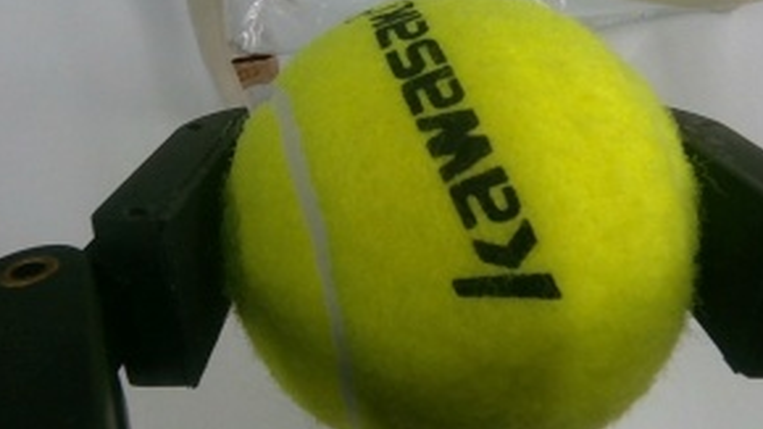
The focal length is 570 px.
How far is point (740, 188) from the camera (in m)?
0.077
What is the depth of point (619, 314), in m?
0.064
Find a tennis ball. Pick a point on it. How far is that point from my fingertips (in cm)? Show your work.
Where the fingertips would meet: at (449, 190), depth ≈ 11.2 cm
Tennis ball: at (461, 190), depth ≈ 6.5 cm
Ahead = object depth − fingertip depth = 6.5 − 11.2 = -4.7 cm
Right of the fingertips ≈ -0.2 cm
Down from the fingertips ≈ -0.3 cm
Distance = √(ahead² + right² + down²) = √((-4.7)² + (-0.2)² + (-0.3)²) = 4.7 cm
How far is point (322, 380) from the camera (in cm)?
6.9
